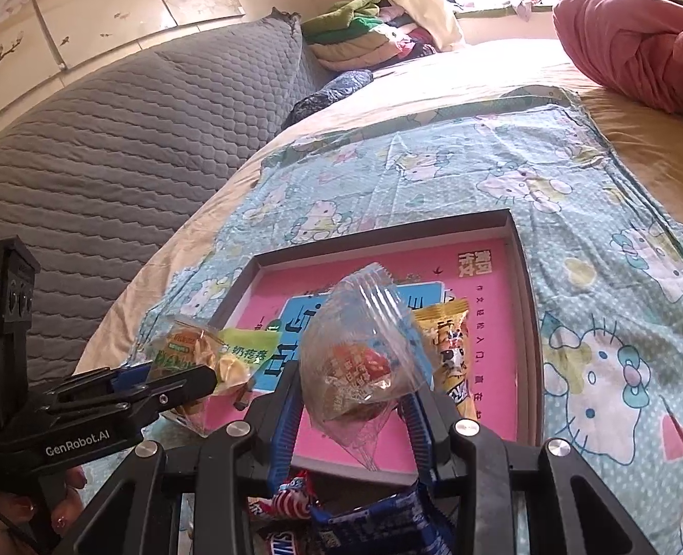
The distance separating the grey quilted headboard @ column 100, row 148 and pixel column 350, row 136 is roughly 0.63 m.
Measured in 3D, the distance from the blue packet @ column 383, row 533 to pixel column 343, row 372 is 0.09 m.
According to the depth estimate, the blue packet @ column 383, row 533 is 0.11 m from the camera.
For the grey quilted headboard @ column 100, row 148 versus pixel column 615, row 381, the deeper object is the grey quilted headboard @ column 100, row 148.
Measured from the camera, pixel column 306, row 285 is 0.34 m away.
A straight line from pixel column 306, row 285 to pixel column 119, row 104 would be 0.81 m long.
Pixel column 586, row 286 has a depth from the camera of 0.19 m.
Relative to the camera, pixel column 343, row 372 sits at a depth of 0.09 m.
